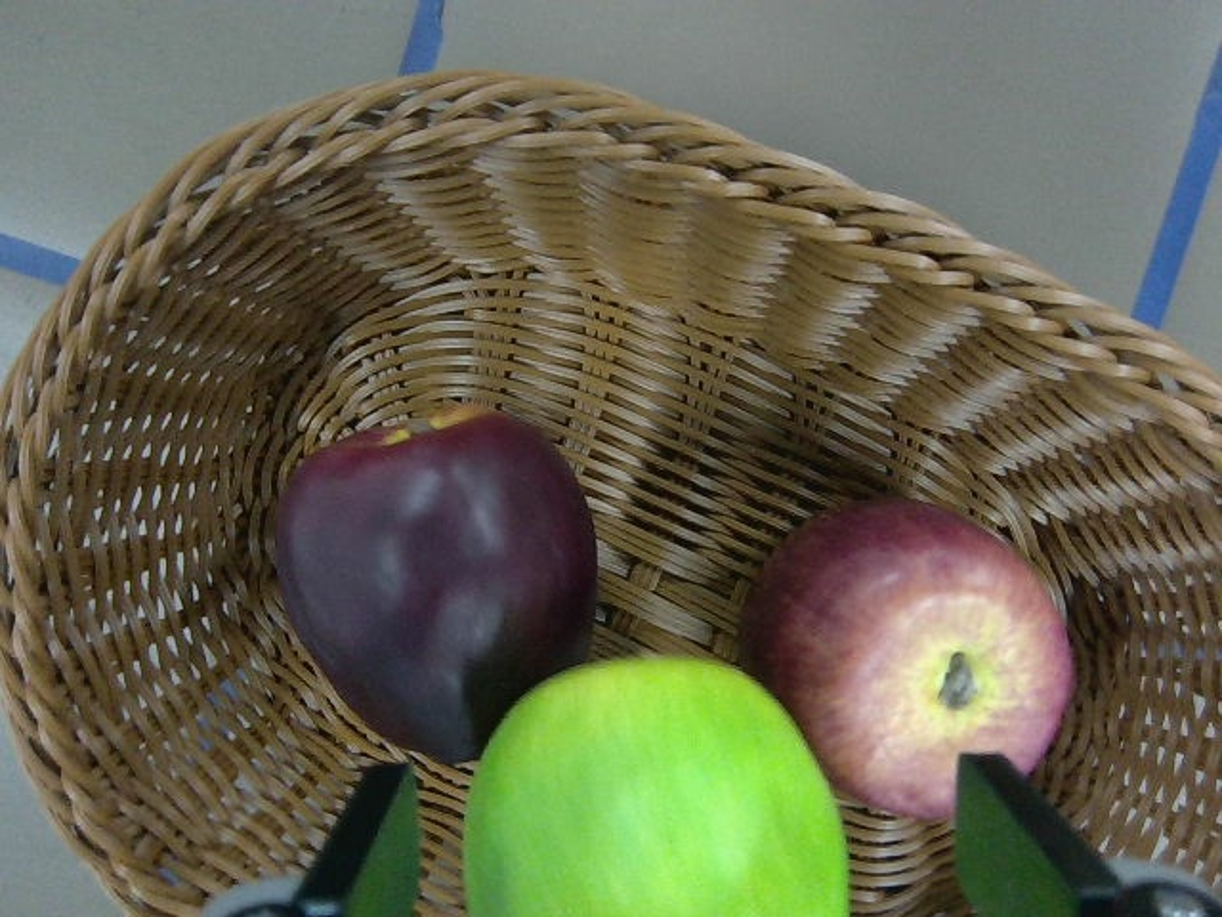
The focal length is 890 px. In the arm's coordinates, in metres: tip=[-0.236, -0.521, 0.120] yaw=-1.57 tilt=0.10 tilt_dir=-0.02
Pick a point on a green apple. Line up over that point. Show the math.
Green apple: pixel (646, 788)
Where the gripper would land: (680, 780)
Gap right in the picture ≈ -0.007 m
Gap up in the picture ≈ 0.002 m
Picture right, in the arm's axes = (cos(yaw), sin(yaw)) = (cos(-1.57), sin(-1.57)) = (0.001, -1.000)
Picture up, in the arm's axes = (-sin(yaw), cos(yaw)) = (1.000, 0.001)
Move = gap right * picture right + gap up * picture up = -0.007 * (0.001, -1.000) + 0.002 * (1.000, 0.001) = (0.002, 0.007) m
Goal = tip + move = (-0.236, -0.521) + (0.002, 0.007) = (-0.234, -0.514) m
Distance to move = sqrt(0.002^2 + 0.007^2) = 0.007 m
Lined up before the move (within 0.02 m)? 0.007 < 0.02, so yes
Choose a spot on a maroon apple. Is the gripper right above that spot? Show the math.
Maroon apple: pixel (440, 558)
Where the gripper would land: (680, 780)
Gap right in the picture ≈ -0.049 m
Gap up in the picture ≈ 0.038 m
Picture right, in the arm's axes = (cos(yaw), sin(yaw)) = (cos(-1.57), sin(-1.57)) = (0.001, -1.000)
Picture up, in the arm's axes = (-sin(yaw), cos(yaw)) = (1.000, 0.001)
Move = gap right * picture right + gap up * picture up = -0.049 * (0.001, -1.000) + 0.038 * (1.000, 0.001) = (0.038, 0.049) m
Goal = tip + move = (-0.236, -0.521) + (0.038, 0.049) = (-0.198, -0.472) m
Distance to move = sqrt(0.038^2 + 0.049^2) = 0.062 m
Lined up (within 0.02 m)? 0.062 >= 0.02, so no
